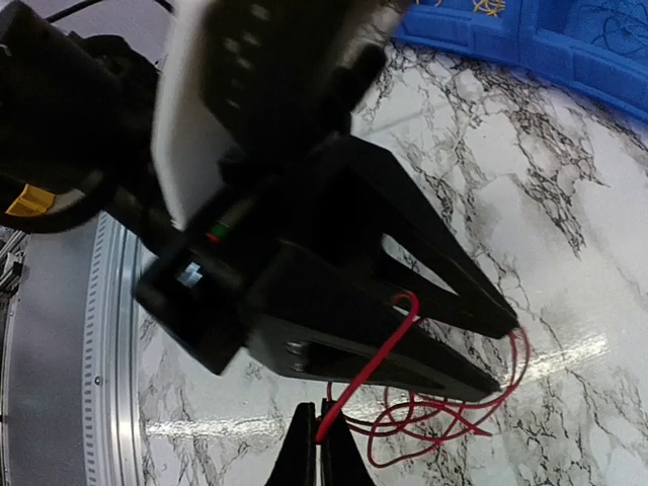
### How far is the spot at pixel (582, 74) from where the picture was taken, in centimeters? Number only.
17.3

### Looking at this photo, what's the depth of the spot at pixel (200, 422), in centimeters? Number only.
24.6

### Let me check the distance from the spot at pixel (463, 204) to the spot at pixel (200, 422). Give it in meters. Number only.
0.259

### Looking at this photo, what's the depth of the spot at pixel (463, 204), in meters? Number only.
0.222

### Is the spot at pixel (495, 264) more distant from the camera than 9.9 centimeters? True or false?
True

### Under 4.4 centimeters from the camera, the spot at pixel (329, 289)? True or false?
False

